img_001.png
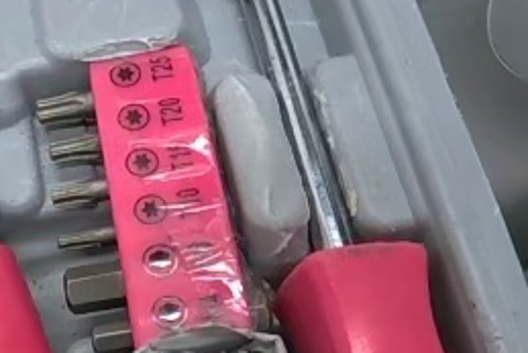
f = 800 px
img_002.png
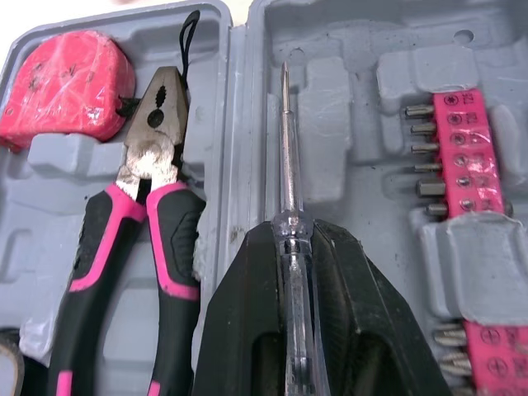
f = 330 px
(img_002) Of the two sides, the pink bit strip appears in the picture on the right.
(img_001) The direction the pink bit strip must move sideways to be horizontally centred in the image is right.
